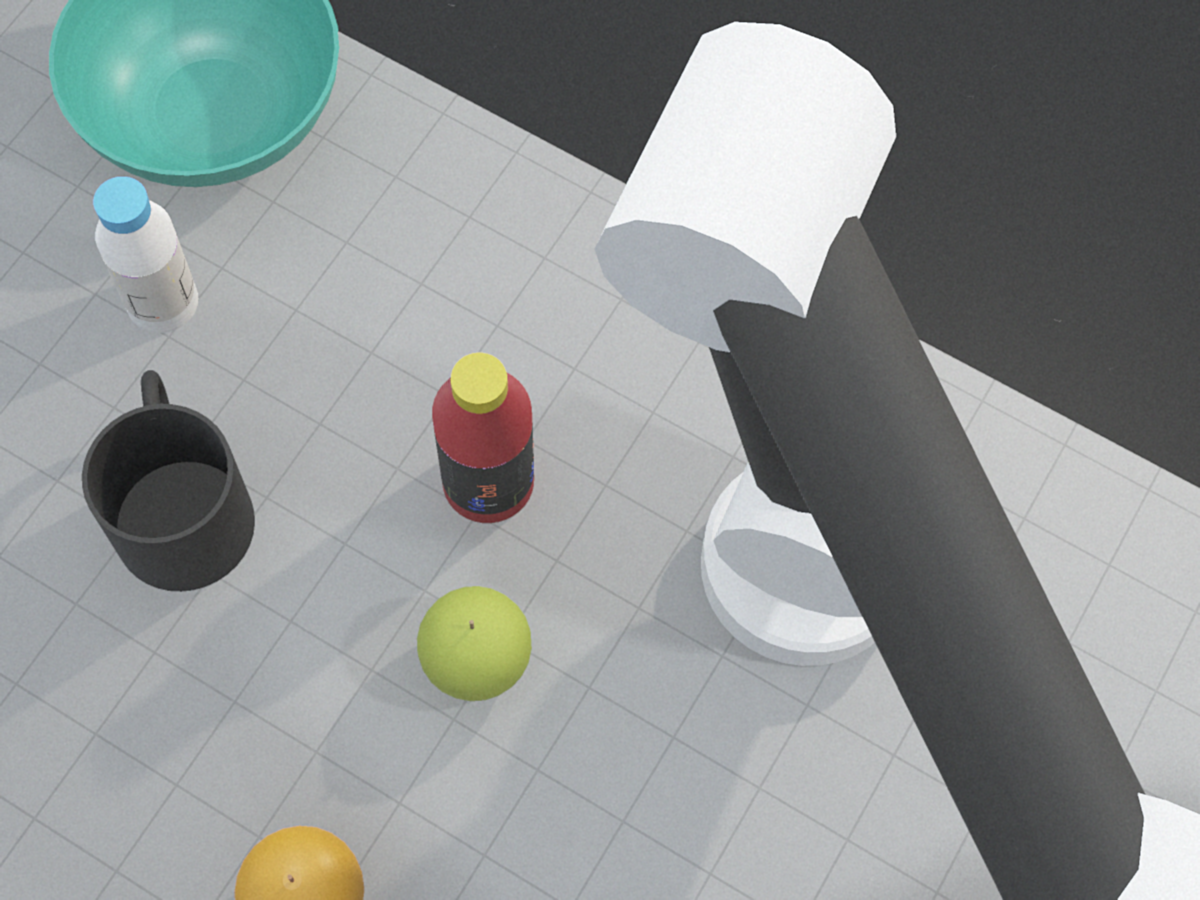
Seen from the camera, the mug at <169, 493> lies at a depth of 114 cm.
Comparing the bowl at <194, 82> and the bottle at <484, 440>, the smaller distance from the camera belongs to the bottle.
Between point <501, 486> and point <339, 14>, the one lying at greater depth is point <339, 14>.
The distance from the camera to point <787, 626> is 109 cm.
